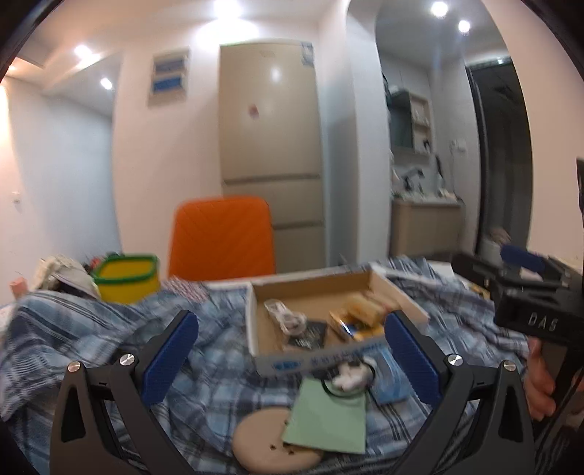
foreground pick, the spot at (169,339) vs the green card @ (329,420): the spot at (169,339)
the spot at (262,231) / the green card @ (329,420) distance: 56 centimetres
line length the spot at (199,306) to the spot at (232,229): 34 centimetres
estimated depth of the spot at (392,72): 150 centimetres
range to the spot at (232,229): 67 centimetres
